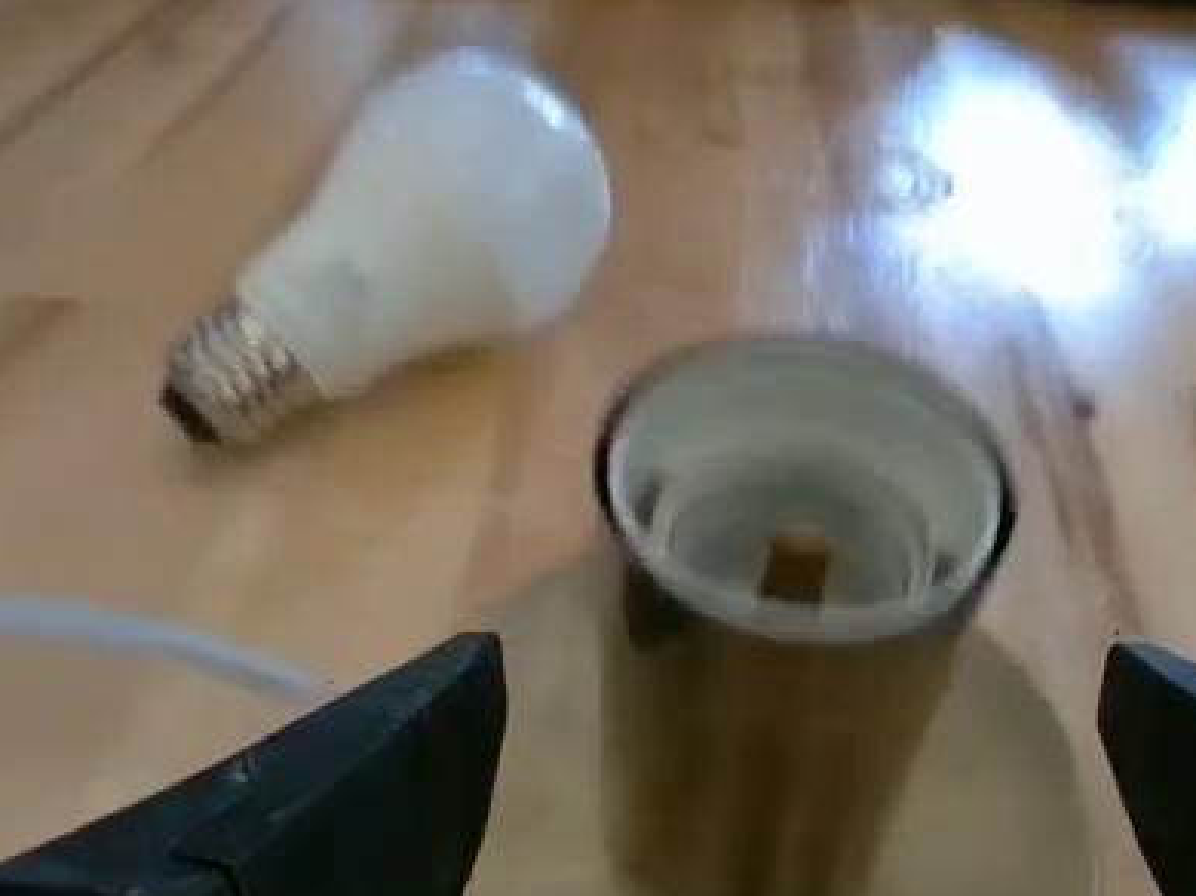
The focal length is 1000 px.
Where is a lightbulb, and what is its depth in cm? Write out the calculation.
Pixel: (437, 253)
Endpoints: (307, 404), (554, 94)
Size in pixels = sqrt((554 - 307)^2 + (404 - 94)^2) = 396 px
True size: about 8.5 cm
Depth = focal length * true size / size in pixels = 1000 * 8.5 / 396 = 21.5 cm
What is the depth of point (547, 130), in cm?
21.3
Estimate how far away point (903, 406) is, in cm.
10.7
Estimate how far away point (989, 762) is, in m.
0.154
